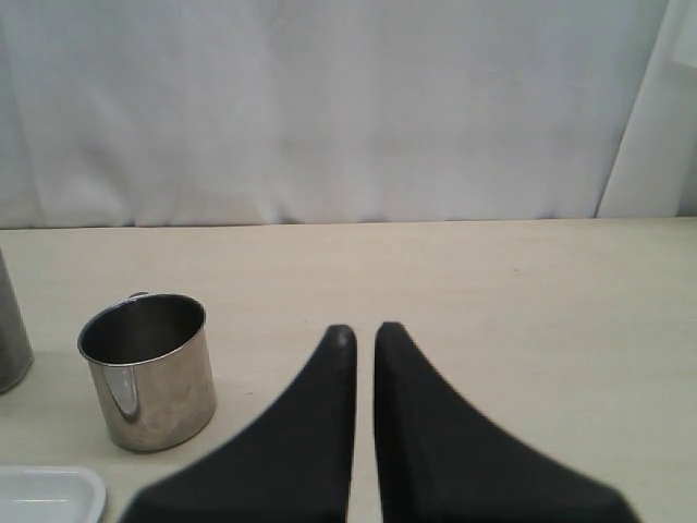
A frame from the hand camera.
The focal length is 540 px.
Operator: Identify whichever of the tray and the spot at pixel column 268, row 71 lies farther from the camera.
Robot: the spot at pixel column 268, row 71
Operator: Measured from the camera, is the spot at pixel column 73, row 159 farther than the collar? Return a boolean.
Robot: I don't see any collar in this image.
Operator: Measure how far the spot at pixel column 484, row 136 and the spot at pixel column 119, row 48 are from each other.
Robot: about 446mm
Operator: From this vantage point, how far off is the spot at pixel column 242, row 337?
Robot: about 500mm
